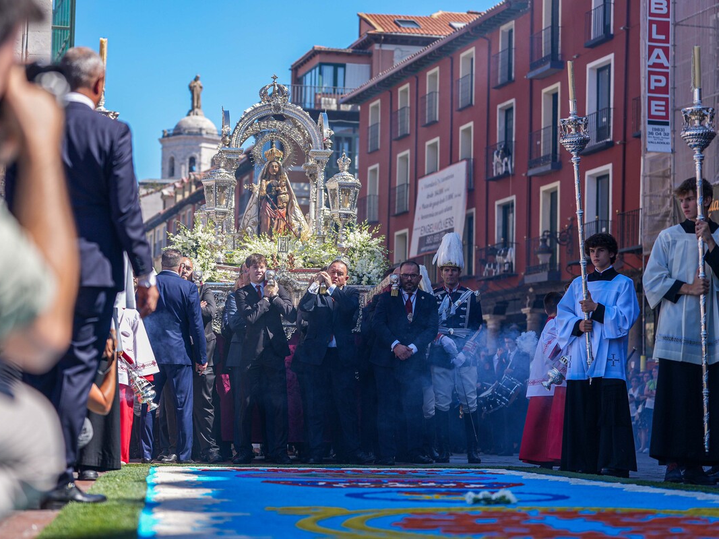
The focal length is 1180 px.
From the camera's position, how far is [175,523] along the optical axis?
466 cm

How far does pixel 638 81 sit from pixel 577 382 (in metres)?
24.2

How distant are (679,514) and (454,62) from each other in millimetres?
40659

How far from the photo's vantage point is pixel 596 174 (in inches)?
1347

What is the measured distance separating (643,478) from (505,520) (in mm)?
5218

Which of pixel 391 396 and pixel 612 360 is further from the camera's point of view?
pixel 391 396

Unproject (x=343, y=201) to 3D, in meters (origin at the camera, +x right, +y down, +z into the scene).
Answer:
(-0.27, -1.13, 19.70)

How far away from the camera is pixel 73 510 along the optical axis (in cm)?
505

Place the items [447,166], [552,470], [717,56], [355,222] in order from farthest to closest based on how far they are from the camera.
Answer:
[447,166], [717,56], [355,222], [552,470]

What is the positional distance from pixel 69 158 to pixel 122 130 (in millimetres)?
289

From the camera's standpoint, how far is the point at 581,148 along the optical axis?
1038 centimetres

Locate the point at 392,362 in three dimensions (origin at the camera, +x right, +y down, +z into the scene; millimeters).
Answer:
(339, 951, 12088)

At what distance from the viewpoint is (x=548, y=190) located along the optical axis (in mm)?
37384

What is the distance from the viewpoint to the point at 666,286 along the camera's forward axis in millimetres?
8671

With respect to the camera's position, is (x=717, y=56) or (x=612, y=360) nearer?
(x=612, y=360)

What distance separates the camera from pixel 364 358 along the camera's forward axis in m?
12.5

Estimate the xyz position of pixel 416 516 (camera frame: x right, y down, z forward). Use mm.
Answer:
(249, 1086, 5181)

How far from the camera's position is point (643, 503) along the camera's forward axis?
19.7 feet

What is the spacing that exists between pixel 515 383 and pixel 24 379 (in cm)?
1201

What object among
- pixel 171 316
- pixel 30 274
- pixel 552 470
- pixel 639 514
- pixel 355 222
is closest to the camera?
pixel 30 274

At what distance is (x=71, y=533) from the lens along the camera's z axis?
13.9 feet

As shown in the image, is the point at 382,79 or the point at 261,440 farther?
the point at 382,79

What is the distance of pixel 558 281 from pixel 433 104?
13111mm
